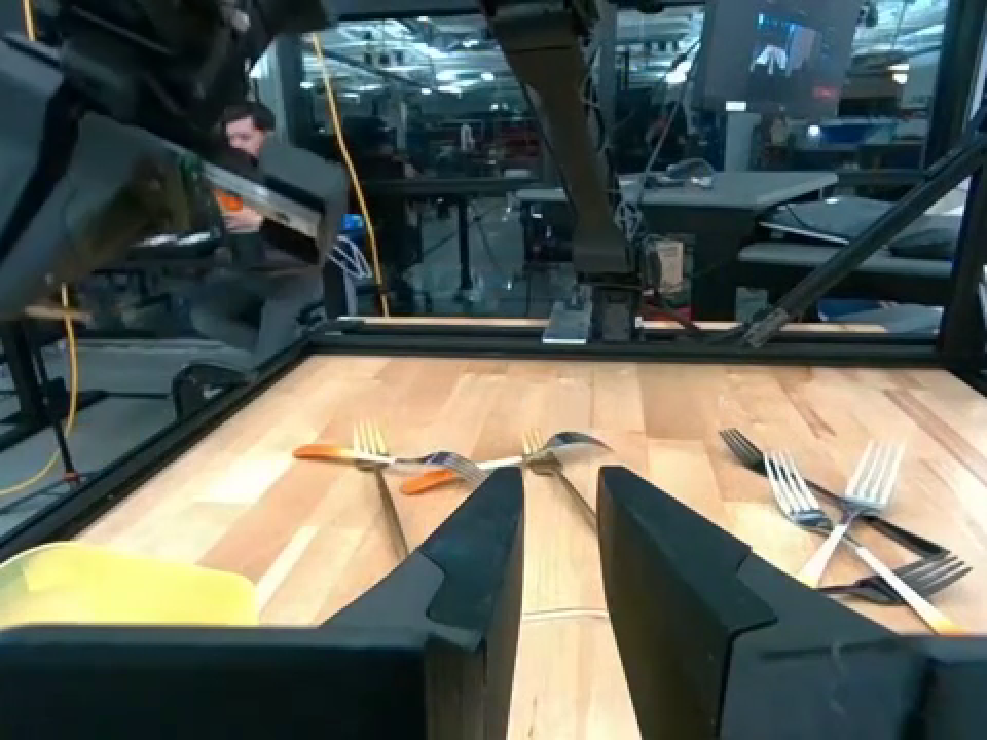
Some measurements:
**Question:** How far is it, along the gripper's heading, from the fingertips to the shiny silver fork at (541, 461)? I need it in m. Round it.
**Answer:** Something like 0.37 metres.

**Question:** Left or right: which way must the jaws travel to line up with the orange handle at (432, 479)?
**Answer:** Left, I think.

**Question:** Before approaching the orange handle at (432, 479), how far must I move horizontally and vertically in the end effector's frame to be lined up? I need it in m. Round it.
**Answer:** The gripper should go 0.06 metres left and 0.19 metres down.

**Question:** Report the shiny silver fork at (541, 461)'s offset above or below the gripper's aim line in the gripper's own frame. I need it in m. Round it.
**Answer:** Shift 0.18 metres down.

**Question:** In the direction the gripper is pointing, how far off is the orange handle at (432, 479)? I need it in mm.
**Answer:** I'd say 343 millimetres.

